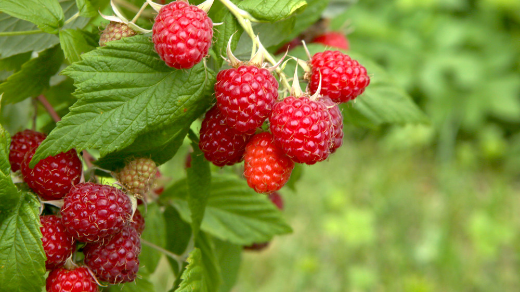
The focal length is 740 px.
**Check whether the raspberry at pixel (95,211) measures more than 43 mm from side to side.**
No

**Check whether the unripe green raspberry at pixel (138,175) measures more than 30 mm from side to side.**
No

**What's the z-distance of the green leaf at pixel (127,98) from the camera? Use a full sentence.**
In this image, the depth of the green leaf at pixel (127,98) is roughly 22.1 cm.

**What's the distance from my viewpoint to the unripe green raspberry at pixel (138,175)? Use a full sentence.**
The unripe green raspberry at pixel (138,175) appears at a camera distance of 22.8 cm.

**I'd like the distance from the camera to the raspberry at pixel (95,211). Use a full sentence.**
In this image, the depth of the raspberry at pixel (95,211) is roughly 21.6 cm.

